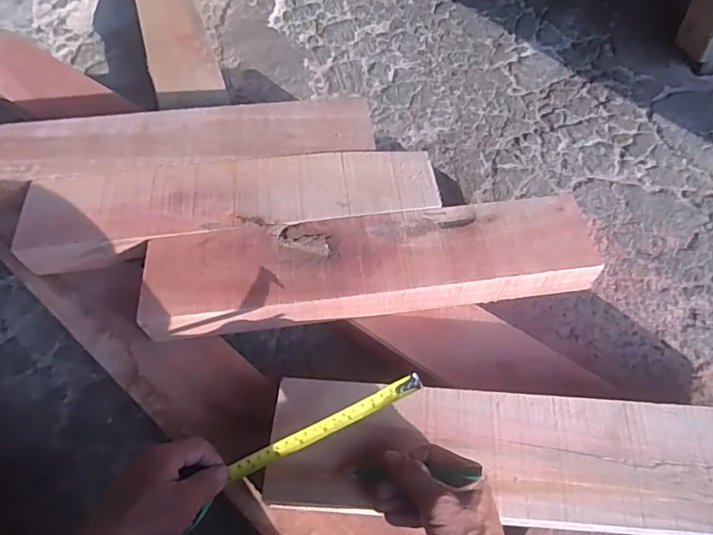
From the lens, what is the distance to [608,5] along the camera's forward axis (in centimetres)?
108.6

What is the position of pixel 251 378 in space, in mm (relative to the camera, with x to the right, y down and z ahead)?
(-128, 135, 631)

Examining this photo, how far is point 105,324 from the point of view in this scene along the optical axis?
2.226 feet

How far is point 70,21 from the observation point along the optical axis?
1.150 metres

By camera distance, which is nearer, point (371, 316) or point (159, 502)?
point (159, 502)

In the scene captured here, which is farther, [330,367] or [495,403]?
[330,367]

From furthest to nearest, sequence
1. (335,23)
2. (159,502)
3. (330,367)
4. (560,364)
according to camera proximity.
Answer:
(335,23), (330,367), (560,364), (159,502)

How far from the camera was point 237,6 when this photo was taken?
1160 millimetres

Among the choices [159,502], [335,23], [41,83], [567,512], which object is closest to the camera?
[159,502]

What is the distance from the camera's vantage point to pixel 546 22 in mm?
1076

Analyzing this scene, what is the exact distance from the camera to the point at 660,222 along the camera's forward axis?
0.797 meters

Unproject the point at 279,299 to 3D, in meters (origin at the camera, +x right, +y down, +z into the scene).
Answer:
(-0.092, 0.038, 0.618)

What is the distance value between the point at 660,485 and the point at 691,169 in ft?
1.885

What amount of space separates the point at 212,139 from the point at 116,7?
664 mm

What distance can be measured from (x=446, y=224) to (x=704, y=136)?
55.3 centimetres

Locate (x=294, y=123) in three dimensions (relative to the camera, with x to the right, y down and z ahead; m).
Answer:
(-0.095, -0.218, 0.780)

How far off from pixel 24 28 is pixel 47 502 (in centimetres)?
100.5

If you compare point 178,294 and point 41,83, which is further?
point 41,83

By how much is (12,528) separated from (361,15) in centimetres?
107.6

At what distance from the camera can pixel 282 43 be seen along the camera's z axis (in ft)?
3.552

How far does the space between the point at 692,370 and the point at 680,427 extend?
0.187m

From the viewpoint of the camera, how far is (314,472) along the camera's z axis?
503 millimetres

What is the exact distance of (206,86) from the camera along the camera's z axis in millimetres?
917
